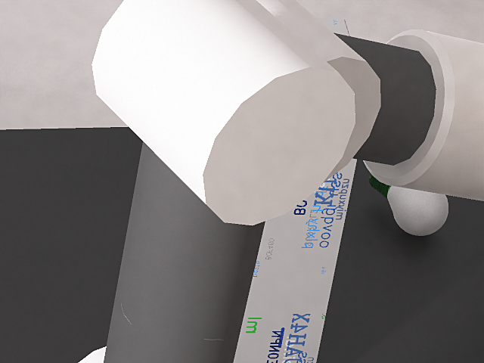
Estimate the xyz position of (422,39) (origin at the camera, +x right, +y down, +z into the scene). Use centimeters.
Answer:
(7.7, -6.0, 88.0)

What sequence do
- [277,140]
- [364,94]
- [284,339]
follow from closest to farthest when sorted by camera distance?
1. [277,140]
2. [364,94]
3. [284,339]

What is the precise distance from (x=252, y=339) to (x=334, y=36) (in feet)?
0.946

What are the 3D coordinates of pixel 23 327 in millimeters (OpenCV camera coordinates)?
(-119, 80, 1129)

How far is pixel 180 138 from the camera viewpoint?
715mm

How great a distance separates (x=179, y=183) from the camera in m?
0.741

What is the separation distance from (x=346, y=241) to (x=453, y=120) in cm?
36.8

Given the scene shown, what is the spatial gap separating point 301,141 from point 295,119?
0.012m

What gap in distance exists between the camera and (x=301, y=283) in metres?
1.062

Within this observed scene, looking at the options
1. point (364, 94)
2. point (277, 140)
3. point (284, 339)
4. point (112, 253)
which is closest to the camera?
point (277, 140)

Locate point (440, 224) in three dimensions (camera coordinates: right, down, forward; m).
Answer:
(0.118, 0.026, 1.224)

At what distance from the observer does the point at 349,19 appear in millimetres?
2610

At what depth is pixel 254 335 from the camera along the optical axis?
108.0cm

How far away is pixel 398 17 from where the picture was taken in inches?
103.46

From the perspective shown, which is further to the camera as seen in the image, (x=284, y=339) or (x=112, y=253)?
(x=112, y=253)

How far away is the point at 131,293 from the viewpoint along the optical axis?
2.560 ft

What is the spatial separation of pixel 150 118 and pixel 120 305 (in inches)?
3.78

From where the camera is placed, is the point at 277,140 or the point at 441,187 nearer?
the point at 277,140

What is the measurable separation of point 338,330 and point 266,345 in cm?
8.5

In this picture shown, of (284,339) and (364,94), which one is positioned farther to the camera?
(284,339)

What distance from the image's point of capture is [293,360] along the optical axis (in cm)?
109.5

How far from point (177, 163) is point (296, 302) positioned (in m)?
0.357

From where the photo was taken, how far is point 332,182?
1023 millimetres
